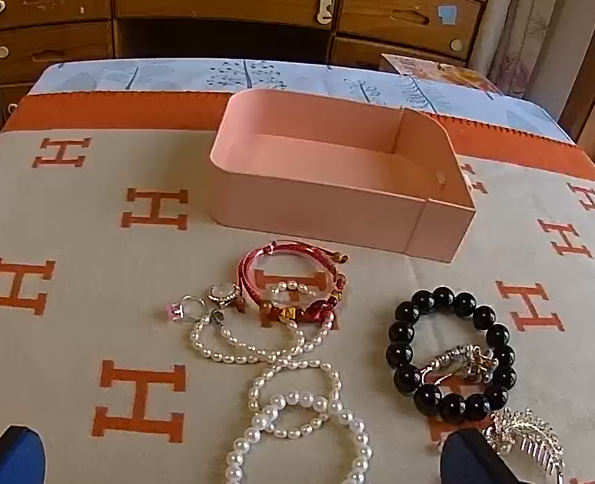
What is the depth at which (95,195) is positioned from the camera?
0.326m

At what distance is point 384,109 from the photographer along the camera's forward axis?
39.0cm

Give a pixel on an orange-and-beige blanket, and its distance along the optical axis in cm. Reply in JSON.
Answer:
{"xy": [87, 254], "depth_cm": 28.4}

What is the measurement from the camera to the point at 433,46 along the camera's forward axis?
1.033m

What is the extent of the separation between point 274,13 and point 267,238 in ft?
2.725

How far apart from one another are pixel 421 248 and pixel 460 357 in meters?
0.084

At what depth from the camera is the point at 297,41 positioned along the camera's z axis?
1.060m

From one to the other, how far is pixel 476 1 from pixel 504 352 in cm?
97.7

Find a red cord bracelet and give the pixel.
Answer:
[290,285]

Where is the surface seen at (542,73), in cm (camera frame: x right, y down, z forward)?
(59.7, -41.6, 98.4)

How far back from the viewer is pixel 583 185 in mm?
463

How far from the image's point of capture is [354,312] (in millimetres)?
283

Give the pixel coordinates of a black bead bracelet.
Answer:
(452, 354)

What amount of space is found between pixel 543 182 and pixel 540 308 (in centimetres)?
18.9

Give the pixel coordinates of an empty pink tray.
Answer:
(340, 177)

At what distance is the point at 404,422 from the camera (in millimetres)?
233

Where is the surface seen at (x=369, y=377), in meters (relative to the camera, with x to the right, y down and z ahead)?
(0.041, 0.073, 0.251)

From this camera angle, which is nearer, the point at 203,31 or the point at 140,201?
the point at 140,201

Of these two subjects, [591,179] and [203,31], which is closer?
[591,179]

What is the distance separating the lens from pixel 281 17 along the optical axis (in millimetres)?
981

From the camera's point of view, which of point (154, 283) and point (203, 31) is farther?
point (203, 31)
